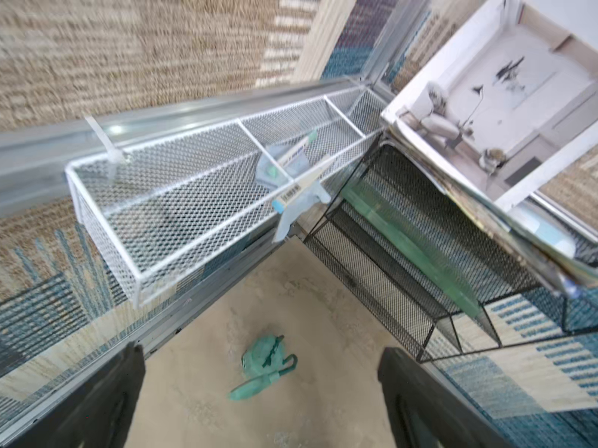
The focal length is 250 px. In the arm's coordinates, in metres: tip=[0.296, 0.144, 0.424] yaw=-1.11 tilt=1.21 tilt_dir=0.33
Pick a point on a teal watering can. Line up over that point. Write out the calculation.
Teal watering can: pixel (265, 361)
Going straight down, the gripper lands at: (177, 430)
Gap right in the picture: about 0.111 m
Gap up in the picture: about 0.078 m
Picture right, in the arm's axes = (cos(yaw), sin(yaw)) = (cos(-1.11), sin(-1.11)) = (0.445, -0.896)
Picture up, in the arm's axes = (-sin(yaw), cos(yaw)) = (0.896, 0.445)
Move = gap right * picture right + gap up * picture up = 0.111 * (0.445, -0.896) + 0.078 * (0.896, 0.445) = (0.119, -0.065) m
Target = tip + move = (0.296, 0.144) + (0.119, -0.065) = (0.415, 0.079) m
Distance to move = sqrt(0.119^2 + (-0.065)^2) = 0.136 m
Lined up before moving (within 0.02 m)? 0.136 >= 0.02, so no
